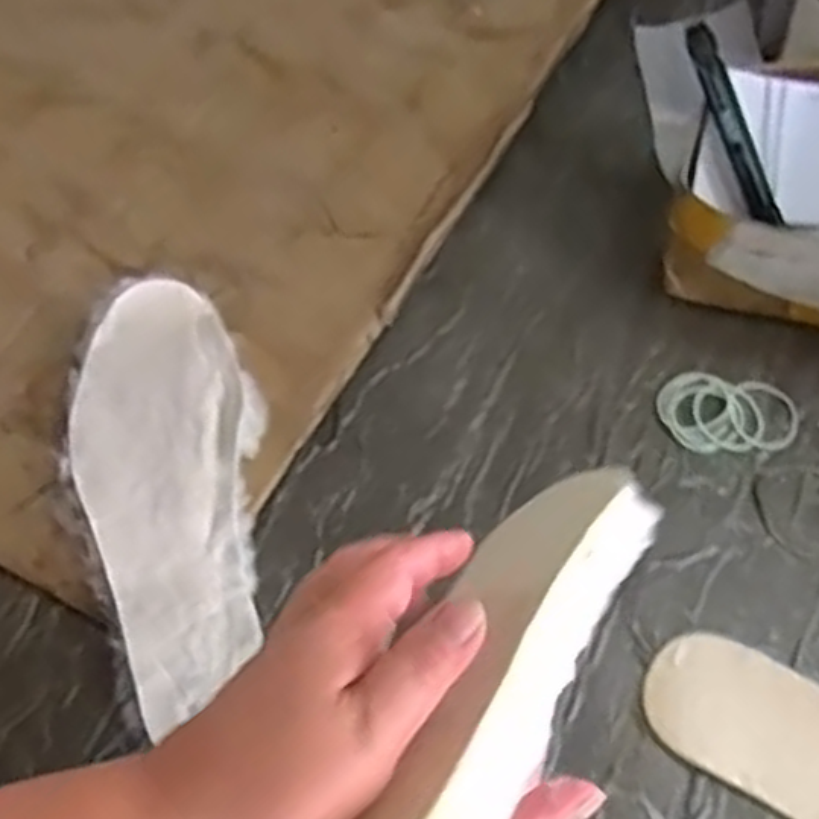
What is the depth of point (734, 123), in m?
0.586
